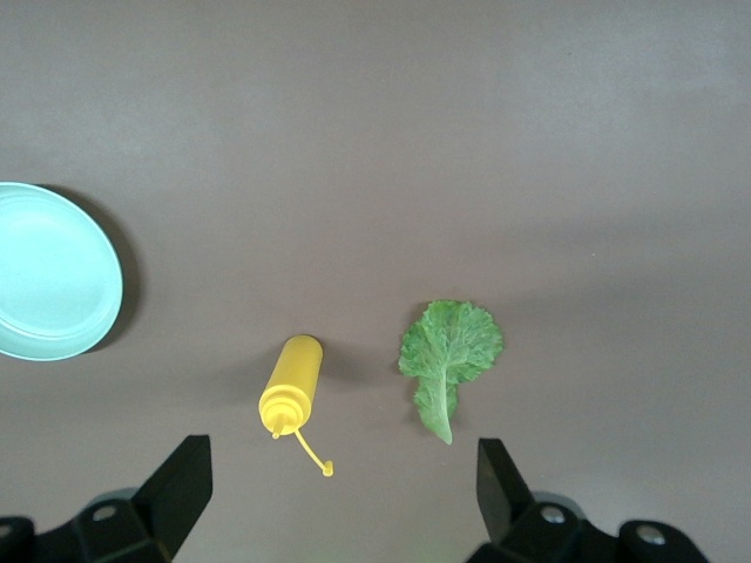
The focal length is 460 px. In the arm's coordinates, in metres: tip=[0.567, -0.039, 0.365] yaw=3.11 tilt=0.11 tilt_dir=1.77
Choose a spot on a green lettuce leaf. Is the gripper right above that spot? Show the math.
Green lettuce leaf: pixel (454, 343)
Where the gripper would land: (357, 263)
Gap right in the picture ~ 0.111 m
Gap up in the picture ~ -0.093 m
Picture right, in the arm's axes = (cos(yaw), sin(yaw)) = (cos(3.11), sin(3.11)) = (-1.000, 0.032)
Picture up, in the arm's axes = (-sin(yaw), cos(yaw)) = (-0.032, -1.000)
Move = gap right * picture right + gap up * picture up = 0.111 * (-1.000, 0.032) + (-0.093) * (-0.032, -1.000) = (-0.108, 0.097) m
Goal = tip + move = (0.567, -0.039) + (-0.108, 0.097) = (0.459, 0.058) m
Length of the move = sqrt((-0.108)**2 + 0.097**2) = 0.145 m
Lined up (within 0.02 m)? 0.145 >= 0.02, so no
